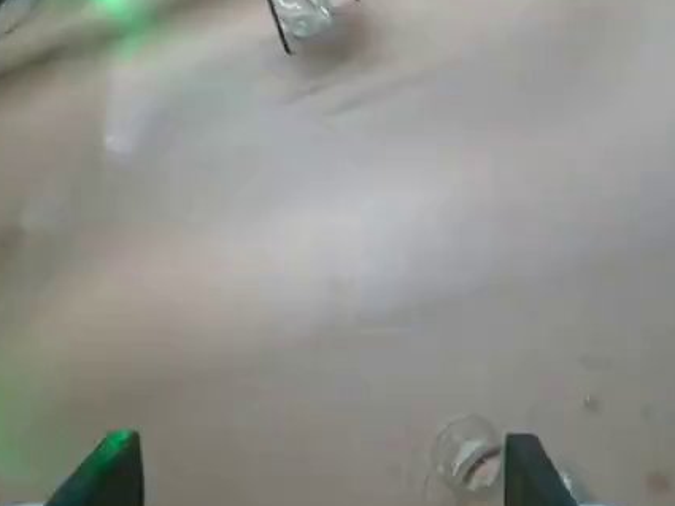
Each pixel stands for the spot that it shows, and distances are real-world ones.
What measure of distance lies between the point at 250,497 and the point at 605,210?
365 mm

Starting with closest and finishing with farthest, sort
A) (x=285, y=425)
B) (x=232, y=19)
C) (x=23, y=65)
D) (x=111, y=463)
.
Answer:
(x=111, y=463) → (x=285, y=425) → (x=232, y=19) → (x=23, y=65)

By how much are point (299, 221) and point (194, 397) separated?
0.191m

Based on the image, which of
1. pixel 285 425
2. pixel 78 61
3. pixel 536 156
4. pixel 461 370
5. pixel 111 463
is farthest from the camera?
pixel 78 61

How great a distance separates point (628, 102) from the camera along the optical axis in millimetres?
532

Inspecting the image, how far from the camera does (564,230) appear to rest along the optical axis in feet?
1.627

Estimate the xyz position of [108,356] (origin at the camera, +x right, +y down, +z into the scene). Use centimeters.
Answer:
(-22.4, 10.1, 61.8)

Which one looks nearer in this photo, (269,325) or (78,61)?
(269,325)

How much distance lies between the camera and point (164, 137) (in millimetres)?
762

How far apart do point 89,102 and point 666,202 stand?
0.747 meters

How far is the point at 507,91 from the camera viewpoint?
0.591 metres

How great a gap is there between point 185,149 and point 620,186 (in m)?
0.482

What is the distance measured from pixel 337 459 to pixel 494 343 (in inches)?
5.90

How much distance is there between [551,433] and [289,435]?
203 mm

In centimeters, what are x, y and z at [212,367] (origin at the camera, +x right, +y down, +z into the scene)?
(-11.3, 10.3, 56.6)

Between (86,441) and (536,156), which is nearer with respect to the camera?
(536,156)

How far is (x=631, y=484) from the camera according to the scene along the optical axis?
393mm

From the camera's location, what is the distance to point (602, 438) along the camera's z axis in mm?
413

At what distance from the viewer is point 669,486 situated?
38.5cm

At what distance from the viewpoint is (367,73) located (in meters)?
0.680

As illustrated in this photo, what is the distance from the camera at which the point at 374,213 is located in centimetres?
58.0

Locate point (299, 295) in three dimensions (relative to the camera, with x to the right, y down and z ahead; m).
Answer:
(-0.034, 0.039, 0.567)

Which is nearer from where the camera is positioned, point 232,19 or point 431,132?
point 431,132
